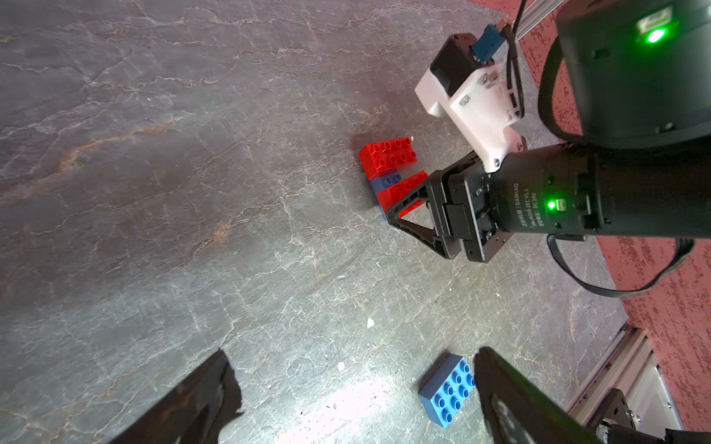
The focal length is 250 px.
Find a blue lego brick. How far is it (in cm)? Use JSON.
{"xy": [450, 386], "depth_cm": 26.3}
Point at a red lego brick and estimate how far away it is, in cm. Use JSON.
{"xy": [383, 156], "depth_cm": 27.5}
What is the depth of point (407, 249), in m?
0.31
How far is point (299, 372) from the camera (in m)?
0.22
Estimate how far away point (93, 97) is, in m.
0.20
